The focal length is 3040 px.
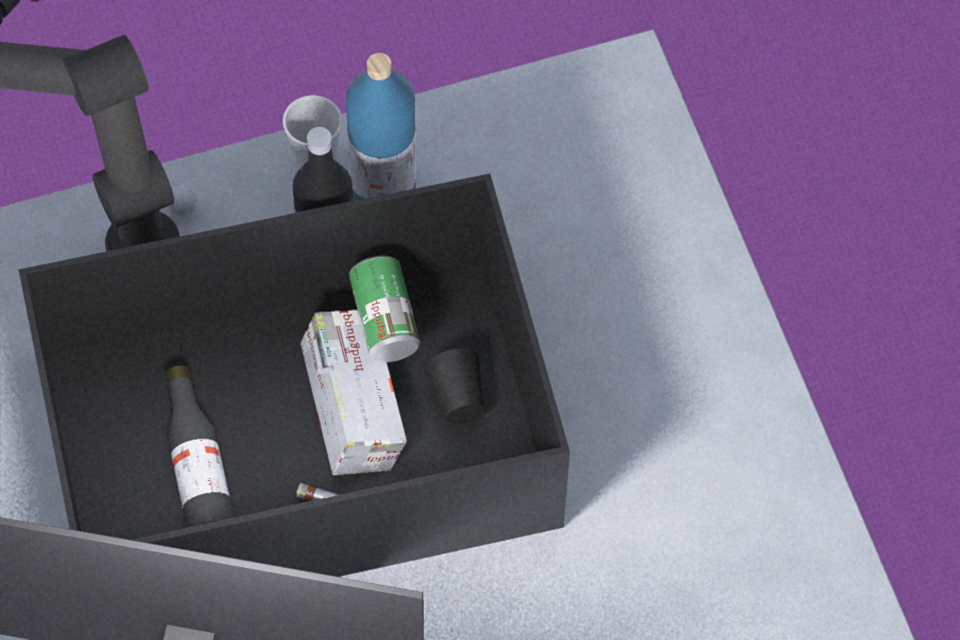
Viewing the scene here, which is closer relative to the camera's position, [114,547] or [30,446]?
[114,547]

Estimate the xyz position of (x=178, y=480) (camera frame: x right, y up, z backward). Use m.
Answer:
(-0.378, -0.201, -3.806)

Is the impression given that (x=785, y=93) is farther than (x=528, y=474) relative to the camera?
Yes

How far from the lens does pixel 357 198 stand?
4.02 m

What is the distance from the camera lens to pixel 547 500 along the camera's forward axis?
374.4cm

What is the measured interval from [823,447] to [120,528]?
900mm

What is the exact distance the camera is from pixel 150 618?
11.337 feet

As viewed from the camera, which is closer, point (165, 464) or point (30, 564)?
point (30, 564)

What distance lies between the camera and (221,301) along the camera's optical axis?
392.2cm

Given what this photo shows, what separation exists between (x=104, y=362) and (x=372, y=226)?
1.310 feet

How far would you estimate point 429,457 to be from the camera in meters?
3.87

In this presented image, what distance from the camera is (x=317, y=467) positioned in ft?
12.67

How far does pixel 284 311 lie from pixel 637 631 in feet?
2.08

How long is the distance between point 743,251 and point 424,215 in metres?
0.45

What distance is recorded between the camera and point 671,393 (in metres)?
3.92

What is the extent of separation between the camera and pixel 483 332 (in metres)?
3.96

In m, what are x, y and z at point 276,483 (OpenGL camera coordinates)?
(-0.258, -0.207, -3.851)
